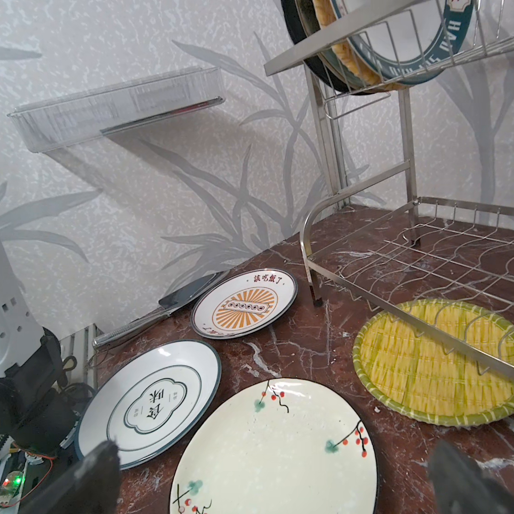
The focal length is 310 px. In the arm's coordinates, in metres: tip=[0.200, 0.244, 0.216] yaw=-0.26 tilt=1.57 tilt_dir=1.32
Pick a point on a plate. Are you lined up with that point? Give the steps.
Plate: at (274, 483)
Spot straight below the gripper: below the image
Error right in the image ~ -0.051 m
Error up in the image ~ 0.118 m
Image right, in the arm's axes = (cos(yaw), sin(yaw)) = (cos(-0.26), sin(-0.26)) = (0.966, -0.257)
Image up, in the arm's axes = (-sin(yaw), cos(yaw)) = (0.257, 0.966)
Move = error right * image right + error up * image up = -0.051 * (0.966, -0.257) + 0.118 * (0.257, 0.966) = (-0.019, 0.127) m
Goal = tip + move = (0.200, 0.244) + (-0.019, 0.127) = (0.181, 0.371) m
Length of the move = sqrt((-0.019)**2 + 0.127**2) = 0.128 m
Lined up (within 0.02 m)? 0.128 >= 0.02, so no
